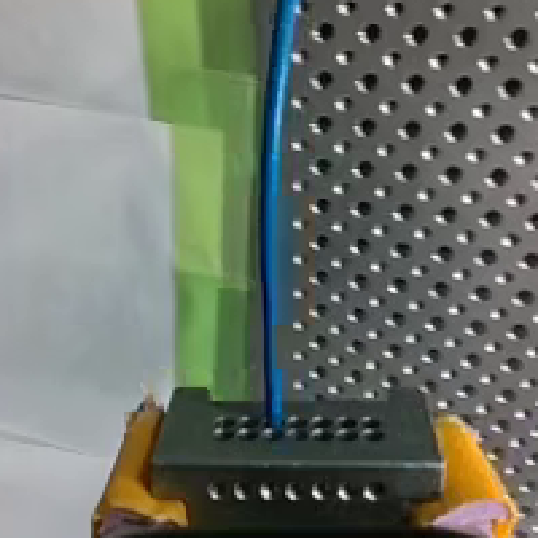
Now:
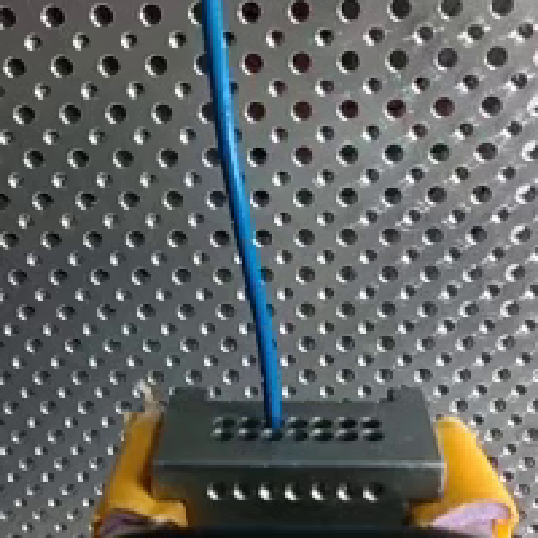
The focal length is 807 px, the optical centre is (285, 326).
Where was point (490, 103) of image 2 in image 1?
out of view
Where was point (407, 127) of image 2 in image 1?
out of view
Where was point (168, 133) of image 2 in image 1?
out of view
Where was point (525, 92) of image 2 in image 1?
out of view
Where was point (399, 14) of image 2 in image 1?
out of view
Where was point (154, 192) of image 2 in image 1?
out of view
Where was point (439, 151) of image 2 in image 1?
out of view
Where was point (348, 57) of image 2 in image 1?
out of view
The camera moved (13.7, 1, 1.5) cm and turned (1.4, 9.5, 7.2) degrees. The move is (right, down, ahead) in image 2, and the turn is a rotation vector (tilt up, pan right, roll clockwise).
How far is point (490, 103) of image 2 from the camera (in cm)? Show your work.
Same point in image 1: out of view, so can't triangulate
Depth by eye ≈ 34.8 cm
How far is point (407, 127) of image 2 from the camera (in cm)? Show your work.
Same point in image 1: out of view, so can't triangulate
Depth by eye ≈ 35.1 cm
